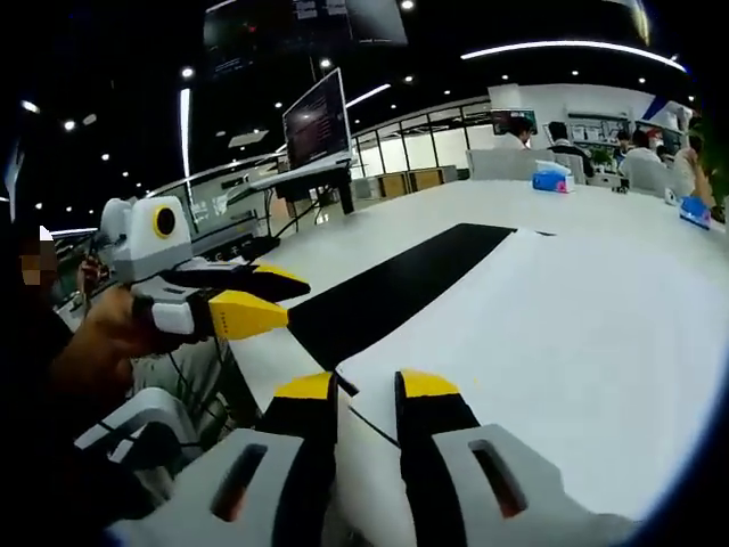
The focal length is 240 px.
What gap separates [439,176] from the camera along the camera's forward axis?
532.4 centimetres

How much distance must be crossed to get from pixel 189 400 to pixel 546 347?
2.186ft

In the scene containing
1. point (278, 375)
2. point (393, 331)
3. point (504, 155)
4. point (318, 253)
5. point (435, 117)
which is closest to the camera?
point (278, 375)

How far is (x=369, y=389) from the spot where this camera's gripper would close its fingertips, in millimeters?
16

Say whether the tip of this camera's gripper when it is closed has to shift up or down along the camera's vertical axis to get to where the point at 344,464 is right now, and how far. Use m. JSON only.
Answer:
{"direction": "down", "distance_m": 0.031}

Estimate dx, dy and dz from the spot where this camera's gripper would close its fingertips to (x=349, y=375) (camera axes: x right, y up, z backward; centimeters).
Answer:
(-2.1, -0.7, -0.5)

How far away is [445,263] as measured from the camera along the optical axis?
24.9 centimetres

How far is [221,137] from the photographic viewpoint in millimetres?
3968

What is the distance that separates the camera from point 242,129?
158.86 inches

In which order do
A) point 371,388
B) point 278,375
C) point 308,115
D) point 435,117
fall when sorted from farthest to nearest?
point 435,117, point 308,115, point 278,375, point 371,388

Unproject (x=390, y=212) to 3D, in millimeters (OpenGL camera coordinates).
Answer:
(61, 145, -590)

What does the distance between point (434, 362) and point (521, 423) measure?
0.204 feet

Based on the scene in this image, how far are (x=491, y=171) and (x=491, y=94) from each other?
448.6 cm

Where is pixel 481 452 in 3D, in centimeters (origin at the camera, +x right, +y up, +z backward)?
(3.4, -5.3, -4.9)

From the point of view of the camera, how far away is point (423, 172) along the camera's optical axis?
541.8cm

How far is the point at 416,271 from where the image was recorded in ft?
0.811

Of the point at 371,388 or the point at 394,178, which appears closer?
the point at 371,388

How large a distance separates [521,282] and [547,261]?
5.6 cm

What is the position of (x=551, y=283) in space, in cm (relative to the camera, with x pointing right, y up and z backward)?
(15.8, -1.1, -15.9)

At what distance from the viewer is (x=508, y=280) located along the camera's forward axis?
0.184 metres

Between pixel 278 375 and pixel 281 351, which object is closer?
pixel 278 375

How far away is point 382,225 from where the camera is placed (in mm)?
476

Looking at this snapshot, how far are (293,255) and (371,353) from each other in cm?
30.4

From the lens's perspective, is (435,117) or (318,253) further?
(435,117)

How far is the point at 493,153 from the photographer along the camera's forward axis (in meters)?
1.018

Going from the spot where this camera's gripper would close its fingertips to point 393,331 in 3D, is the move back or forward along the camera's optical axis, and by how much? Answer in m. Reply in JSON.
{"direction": "forward", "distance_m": 0.037}

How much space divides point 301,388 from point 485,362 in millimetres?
96
